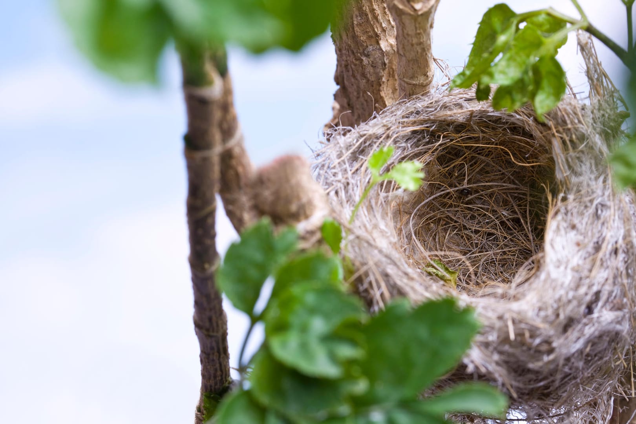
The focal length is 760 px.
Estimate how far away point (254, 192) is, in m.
0.165
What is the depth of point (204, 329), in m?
0.177
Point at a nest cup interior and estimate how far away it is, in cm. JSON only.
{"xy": [480, 203], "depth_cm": 25.5}
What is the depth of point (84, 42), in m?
0.115
